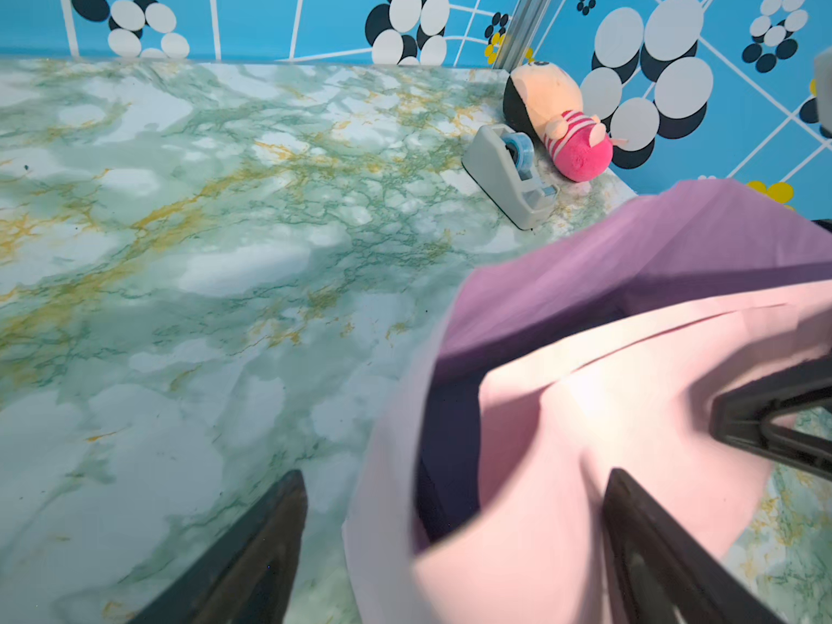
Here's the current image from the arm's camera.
With respect to the fingers, the grey tape dispenser is located on the right.
From where the picture was taken, the grey tape dispenser is about 15.8 inches away.
